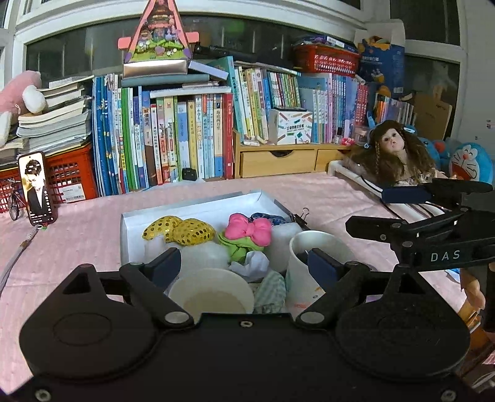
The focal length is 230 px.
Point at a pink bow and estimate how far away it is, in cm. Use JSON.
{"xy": [239, 228], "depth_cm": 30.3}
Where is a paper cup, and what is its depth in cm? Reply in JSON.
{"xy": [303, 289], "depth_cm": 23.9}
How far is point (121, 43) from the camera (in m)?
0.45
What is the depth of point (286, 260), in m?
0.29
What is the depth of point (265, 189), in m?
0.57
